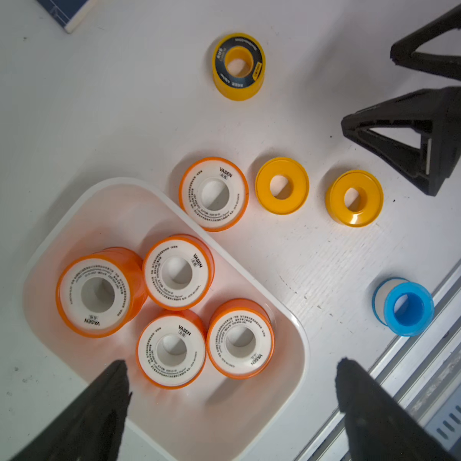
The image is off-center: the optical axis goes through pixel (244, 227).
Q: How would the fingertips need to move, in cm along the camera axes x right, y down, z forward, to reach the yellow roll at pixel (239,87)? Give x, y, z.
A: -0.3, -18.3, 16.6
Q: What would the camera-frame (x right, y down, z forward) coordinates of the orange sealing tape spool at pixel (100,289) be, in cm, if you shifted the origin to the gripper's fingertips?
A: -13.6, 0.5, 15.3
